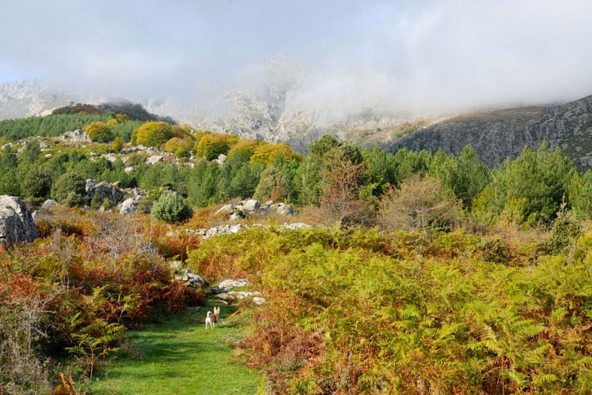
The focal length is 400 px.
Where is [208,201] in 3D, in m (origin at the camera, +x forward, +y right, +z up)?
(50.12, -10.94, -0.45)

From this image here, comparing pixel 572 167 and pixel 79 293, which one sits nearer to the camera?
pixel 79 293

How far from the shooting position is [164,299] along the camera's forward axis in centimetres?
1039

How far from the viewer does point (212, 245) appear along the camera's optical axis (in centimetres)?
1623

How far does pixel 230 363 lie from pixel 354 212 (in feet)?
50.3

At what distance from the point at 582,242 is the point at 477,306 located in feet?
33.4

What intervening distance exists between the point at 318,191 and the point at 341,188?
764cm

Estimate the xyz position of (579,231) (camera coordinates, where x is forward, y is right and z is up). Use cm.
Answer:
(1588, 1124, -133)

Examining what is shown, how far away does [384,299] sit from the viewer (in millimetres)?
6102

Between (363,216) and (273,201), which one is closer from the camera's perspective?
(363,216)

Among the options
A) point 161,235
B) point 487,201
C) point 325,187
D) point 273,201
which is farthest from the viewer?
point 273,201

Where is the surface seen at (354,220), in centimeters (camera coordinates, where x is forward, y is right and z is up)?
(2197, 323, -124)

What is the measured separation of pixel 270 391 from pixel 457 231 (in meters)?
12.4

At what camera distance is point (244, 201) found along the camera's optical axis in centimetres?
4309

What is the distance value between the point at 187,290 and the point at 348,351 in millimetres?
6242

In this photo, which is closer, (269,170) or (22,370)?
(22,370)

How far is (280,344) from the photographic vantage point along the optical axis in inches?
298

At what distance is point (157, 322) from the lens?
9.45m

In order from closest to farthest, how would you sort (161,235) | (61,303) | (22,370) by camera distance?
(22,370)
(61,303)
(161,235)

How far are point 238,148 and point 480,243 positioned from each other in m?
68.3

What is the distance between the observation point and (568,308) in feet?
19.1

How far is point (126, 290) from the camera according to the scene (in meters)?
9.27

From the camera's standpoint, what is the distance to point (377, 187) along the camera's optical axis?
122 feet
